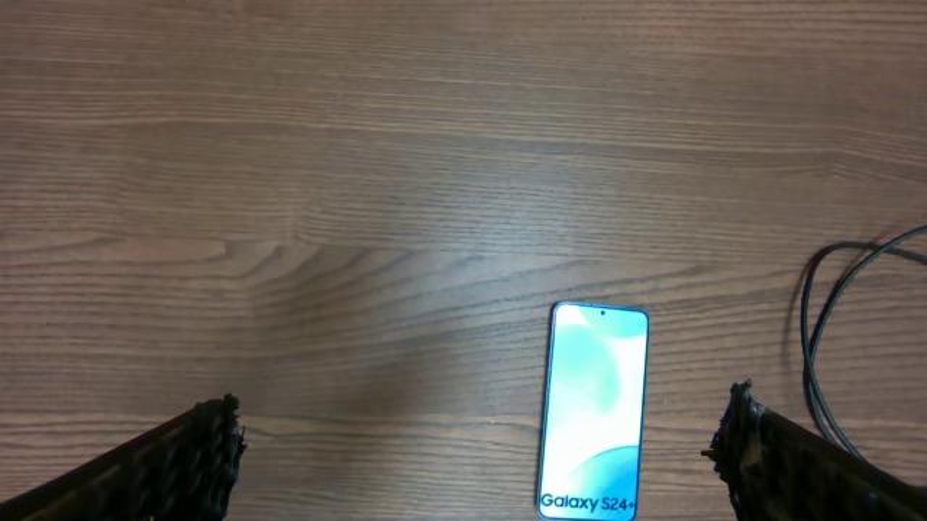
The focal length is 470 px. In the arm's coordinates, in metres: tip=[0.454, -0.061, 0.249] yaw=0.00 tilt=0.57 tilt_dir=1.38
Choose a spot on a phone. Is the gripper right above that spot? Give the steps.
Phone: at (597, 361)
Going straight down, the gripper lands at: (420, 343)
Gap right in the image ≈ 0.131 m
Gap up in the image ≈ -0.013 m
Image right, in the arm's axes = (cos(yaw), sin(yaw)) = (cos(0.00), sin(0.00)) = (1.000, 0.000)
Image up, in the arm's axes = (-sin(yaw), cos(yaw)) = (0.000, 1.000)
Move = gap right × image right + gap up × image up = 0.131 × (1.000, 0.000) + (-0.013) × (0.000, 1.000) = (0.131, -0.013) m
New position = tip + move = (0.454, -0.061) + (0.131, -0.013) = (0.585, -0.074) m
Distance to move = √(0.131² + (-0.013)²) = 0.132 m
Lined up (within 0.02 m)? 0.132 ≥ 0.02, so no
